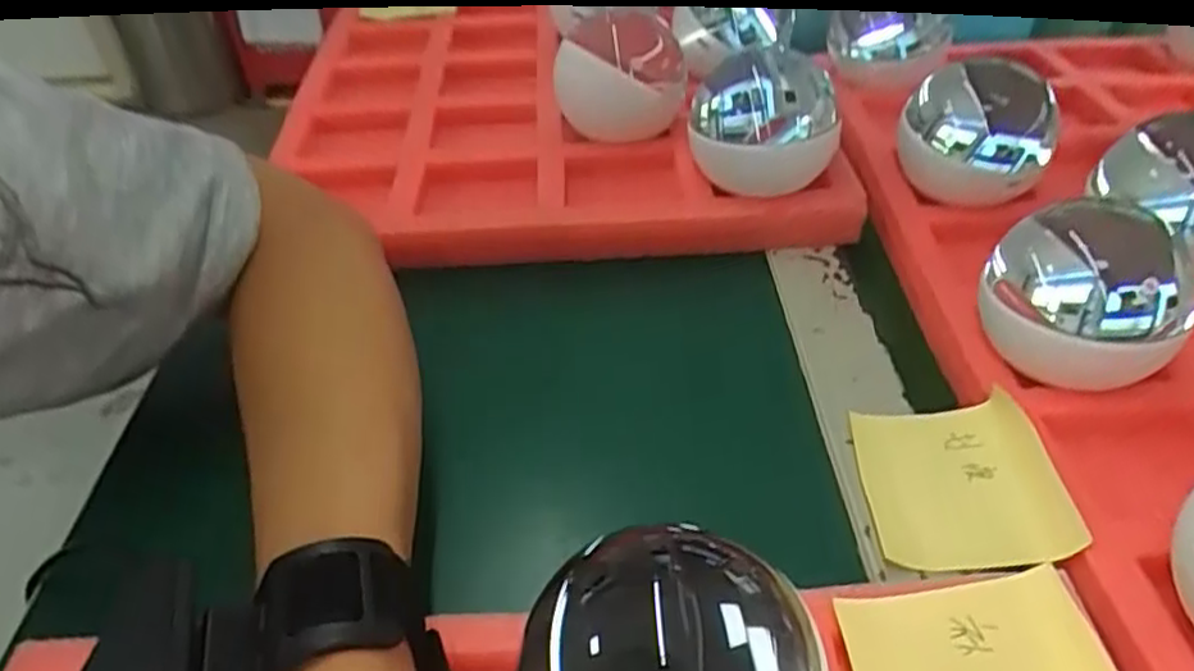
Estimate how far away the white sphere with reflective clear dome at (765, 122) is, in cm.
41.6
